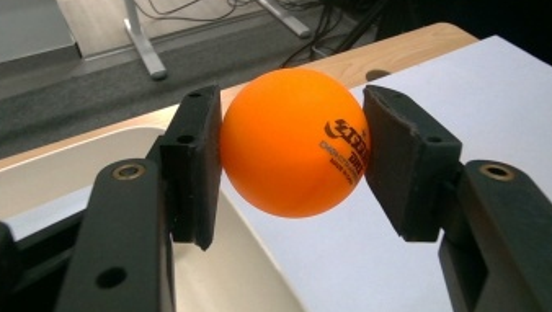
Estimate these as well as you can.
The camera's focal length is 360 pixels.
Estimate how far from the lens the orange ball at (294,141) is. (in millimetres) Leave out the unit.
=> 96
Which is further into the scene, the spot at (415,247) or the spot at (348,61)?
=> spot at (348,61)
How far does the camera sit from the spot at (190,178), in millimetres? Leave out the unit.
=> 83
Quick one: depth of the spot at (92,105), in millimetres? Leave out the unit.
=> 1445
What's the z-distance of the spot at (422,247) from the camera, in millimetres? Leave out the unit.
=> 344
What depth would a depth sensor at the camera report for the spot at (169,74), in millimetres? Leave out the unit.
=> 1619
